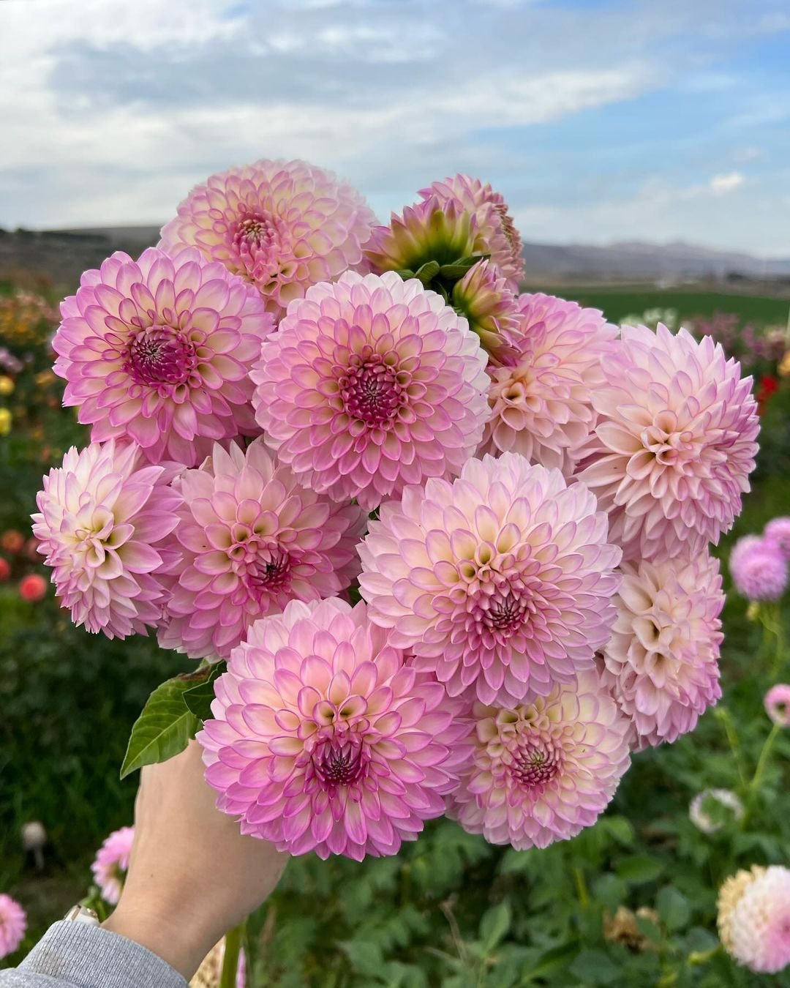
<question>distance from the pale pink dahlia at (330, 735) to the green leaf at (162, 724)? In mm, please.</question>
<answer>120 millimetres or so.</answer>
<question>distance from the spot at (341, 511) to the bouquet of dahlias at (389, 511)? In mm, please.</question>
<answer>36 millimetres or so.</answer>
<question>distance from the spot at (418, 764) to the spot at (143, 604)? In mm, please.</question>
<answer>133 millimetres or so.</answer>
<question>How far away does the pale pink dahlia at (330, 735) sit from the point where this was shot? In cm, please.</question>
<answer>Somewhere near 52.6 centimetres.</answer>
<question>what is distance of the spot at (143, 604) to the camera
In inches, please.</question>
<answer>Approximately 22.2 inches.</answer>
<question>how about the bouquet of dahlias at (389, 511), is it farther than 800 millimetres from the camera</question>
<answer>no</answer>
